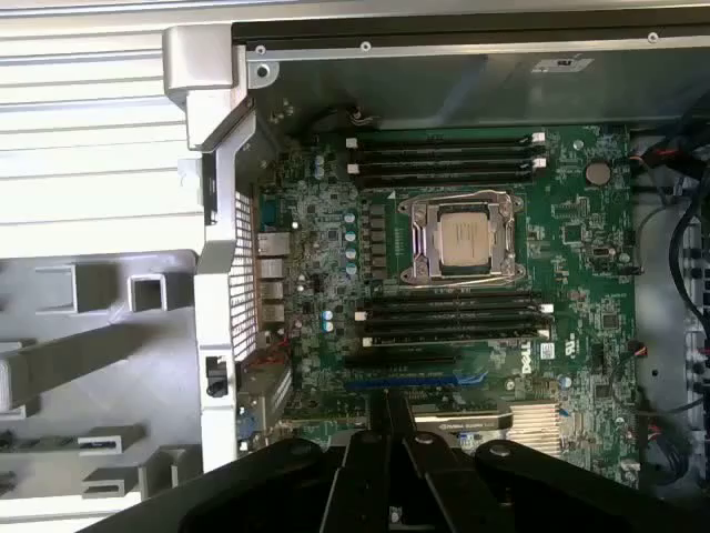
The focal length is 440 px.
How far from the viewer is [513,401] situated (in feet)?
1.171

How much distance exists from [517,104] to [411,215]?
0.112m

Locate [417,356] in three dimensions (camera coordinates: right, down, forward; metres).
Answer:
(0.052, 0.069, 0.355)

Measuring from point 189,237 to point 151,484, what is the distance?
0.203 meters

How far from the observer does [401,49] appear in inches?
8.24

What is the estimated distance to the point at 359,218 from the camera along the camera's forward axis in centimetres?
35.6

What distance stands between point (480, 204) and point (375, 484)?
30.0 centimetres

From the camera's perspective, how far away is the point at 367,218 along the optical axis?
0.356 m

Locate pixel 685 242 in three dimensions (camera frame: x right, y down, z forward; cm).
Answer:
(26.8, -2.3, 34.9)

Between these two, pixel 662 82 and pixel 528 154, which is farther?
pixel 528 154

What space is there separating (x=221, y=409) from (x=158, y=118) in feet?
0.929

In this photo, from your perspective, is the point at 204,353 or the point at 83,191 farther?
the point at 83,191

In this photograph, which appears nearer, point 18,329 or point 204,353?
point 204,353

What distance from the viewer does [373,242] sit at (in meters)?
0.355

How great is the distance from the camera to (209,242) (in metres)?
0.222

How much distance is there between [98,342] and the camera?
32.7cm

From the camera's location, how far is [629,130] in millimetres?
355

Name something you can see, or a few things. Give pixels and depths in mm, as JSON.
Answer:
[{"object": "square silver processor socket", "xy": [464, 242], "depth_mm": 350}, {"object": "large green motherboard", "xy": [577, 255], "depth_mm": 355}]
